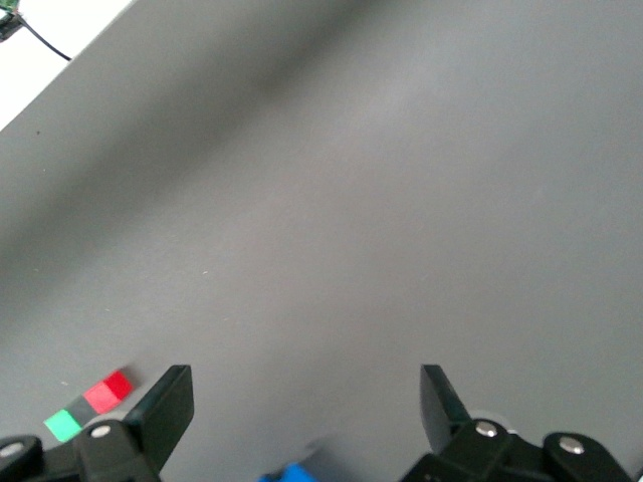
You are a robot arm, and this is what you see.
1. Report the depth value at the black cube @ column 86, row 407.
0.557 m
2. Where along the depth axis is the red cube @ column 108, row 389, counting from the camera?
0.530 m
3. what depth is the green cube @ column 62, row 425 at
0.557 m
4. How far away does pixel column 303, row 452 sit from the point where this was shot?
0.565 m
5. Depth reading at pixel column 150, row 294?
0.530 m
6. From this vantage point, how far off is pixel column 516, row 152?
0.498 m
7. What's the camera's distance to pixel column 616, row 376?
0.544 m
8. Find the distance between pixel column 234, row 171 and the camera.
0.503 m
